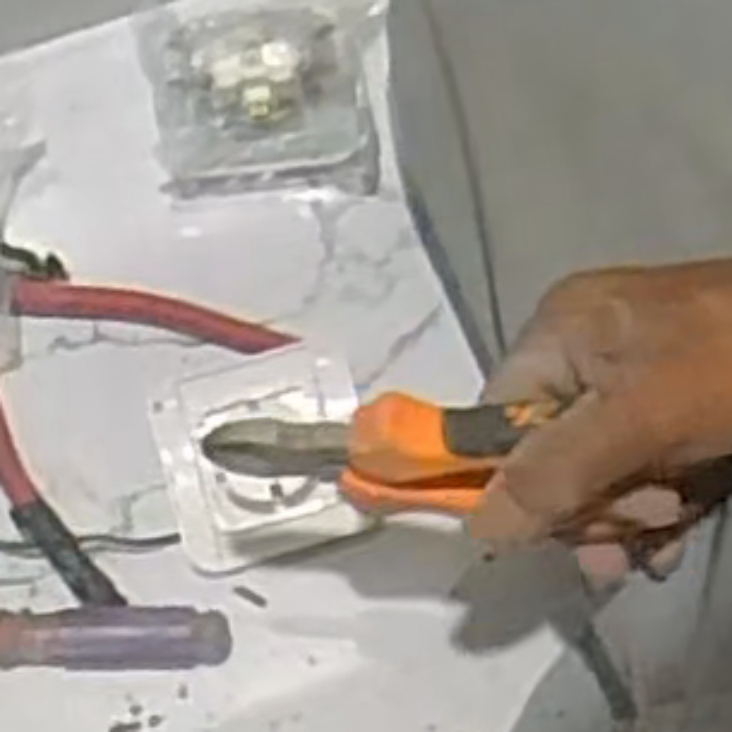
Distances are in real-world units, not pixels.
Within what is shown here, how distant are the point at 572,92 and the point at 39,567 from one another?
279 mm

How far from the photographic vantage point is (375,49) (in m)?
0.713

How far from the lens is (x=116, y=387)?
2.146ft

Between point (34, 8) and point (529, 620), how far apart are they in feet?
1.097

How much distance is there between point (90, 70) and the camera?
0.703 metres

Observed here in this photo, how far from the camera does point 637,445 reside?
45.0cm

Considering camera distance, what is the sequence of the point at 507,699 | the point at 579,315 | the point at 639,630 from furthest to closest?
the point at 507,699 > the point at 639,630 > the point at 579,315

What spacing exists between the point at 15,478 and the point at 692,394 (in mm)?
294

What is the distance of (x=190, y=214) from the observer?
27.08 inches

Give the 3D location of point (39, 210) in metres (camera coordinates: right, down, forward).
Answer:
(-0.138, -0.066, 0.681)

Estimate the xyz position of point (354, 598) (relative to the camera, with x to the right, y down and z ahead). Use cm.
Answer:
(-0.5, 9.1, 62.3)

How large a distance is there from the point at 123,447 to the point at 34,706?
0.105 metres

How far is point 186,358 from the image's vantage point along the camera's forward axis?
25.84 inches

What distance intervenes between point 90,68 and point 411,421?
11.78 inches

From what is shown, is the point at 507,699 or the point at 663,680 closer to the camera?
the point at 663,680

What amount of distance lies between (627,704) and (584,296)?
0.140 metres

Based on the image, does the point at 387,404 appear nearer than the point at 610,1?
Yes

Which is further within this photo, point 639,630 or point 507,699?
point 507,699

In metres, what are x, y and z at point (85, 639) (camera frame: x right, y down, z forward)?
(-0.106, 0.103, 0.610)

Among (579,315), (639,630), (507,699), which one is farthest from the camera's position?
(507,699)

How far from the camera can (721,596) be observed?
49.2 cm

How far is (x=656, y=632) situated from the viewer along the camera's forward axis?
51.1cm

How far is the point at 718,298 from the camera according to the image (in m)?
0.451
